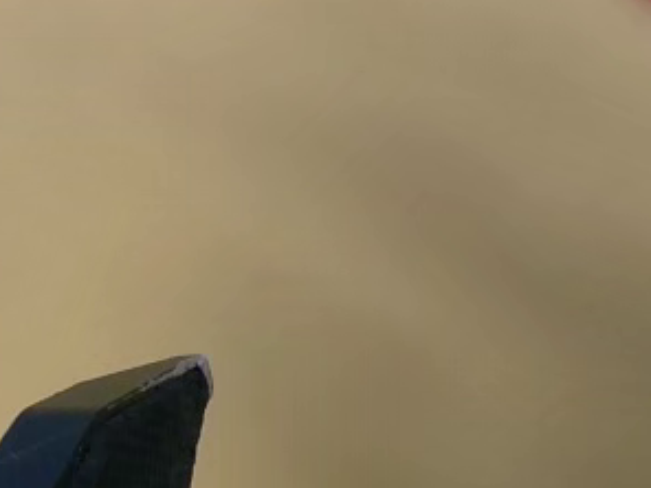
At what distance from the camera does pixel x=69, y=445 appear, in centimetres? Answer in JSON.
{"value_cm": 7.1}
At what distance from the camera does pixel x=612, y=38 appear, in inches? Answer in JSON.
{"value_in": 7.2}
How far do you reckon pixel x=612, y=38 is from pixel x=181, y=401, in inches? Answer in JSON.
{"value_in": 5.2}
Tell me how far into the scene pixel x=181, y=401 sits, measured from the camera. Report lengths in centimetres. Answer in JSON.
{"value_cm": 9.7}
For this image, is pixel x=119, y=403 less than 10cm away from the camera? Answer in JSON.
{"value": true}
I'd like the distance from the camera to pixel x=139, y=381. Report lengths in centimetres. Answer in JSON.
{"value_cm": 9.0}
